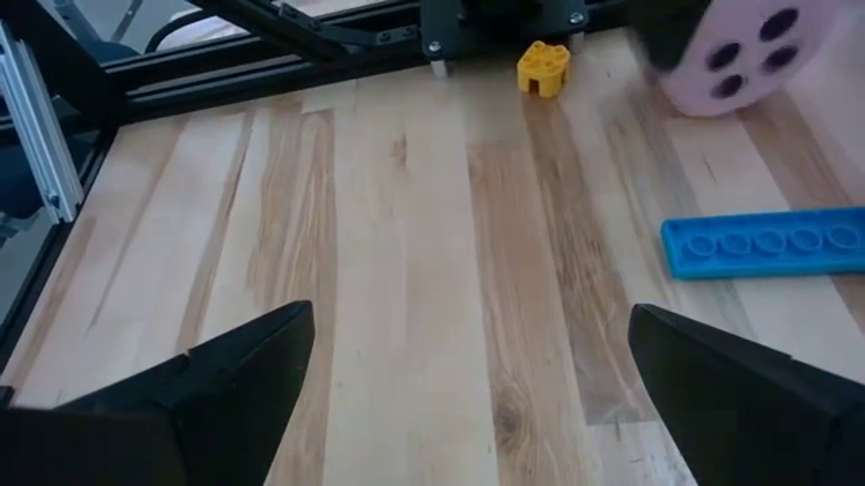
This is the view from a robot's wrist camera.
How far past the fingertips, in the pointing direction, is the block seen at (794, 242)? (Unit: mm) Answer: 111 millimeters.
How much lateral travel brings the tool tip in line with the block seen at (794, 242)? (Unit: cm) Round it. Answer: 17 centimeters to the right.
